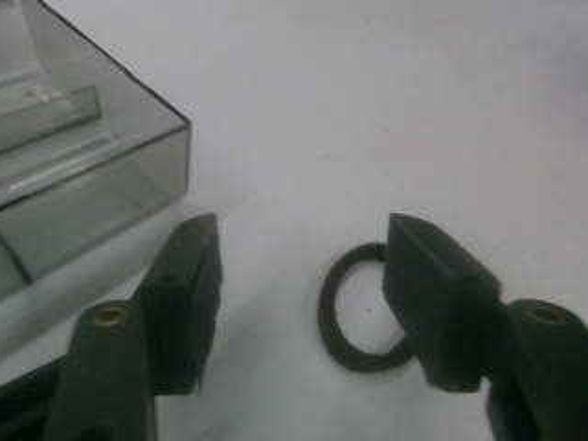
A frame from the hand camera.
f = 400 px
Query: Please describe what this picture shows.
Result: Two dark gripper fingers are positioned above a pale surface, with a dark ring near the right finger and a clear plastic container at the upper left.
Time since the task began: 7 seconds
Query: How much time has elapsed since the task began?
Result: 7 seconds
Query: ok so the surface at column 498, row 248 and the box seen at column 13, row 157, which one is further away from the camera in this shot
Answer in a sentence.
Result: Of the two, the surface at column 498, row 248 and the box seen at column 13, row 157, the farther is the surface at column 498, row 248.
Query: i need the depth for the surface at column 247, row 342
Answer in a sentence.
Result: Looking through the camera, the surface at column 247, row 342 is about 0.131 m away.
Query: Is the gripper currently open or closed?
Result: The gripper is open.
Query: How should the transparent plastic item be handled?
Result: Gently, to avoid cracking it.
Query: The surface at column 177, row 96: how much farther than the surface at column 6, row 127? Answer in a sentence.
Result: The distance from the camera to the surface at column 177, row 96 exceeds that to the surface at column 6, row 127 by 0.040 m.
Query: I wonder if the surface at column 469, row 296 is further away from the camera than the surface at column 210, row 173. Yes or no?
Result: no
